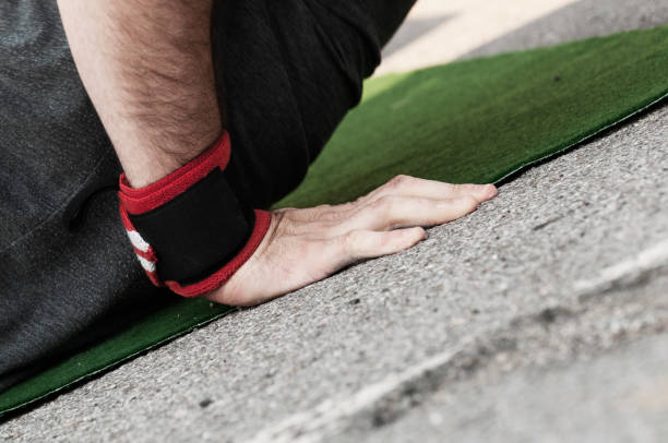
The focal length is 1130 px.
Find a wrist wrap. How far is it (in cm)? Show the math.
Position in the image: (191, 224)
Edge pixels: (158, 285), (228, 136)
Apparent size = √((228 − 158)² + (285 − 136)²) = 165 px
Actual size ≈ 9.8 cm
Distance = focal length × actual size / apparent size = 1130 × 9.8 / 165 = 67.1 cm
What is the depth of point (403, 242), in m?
0.675
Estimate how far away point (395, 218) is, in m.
0.697
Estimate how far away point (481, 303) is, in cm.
55.7
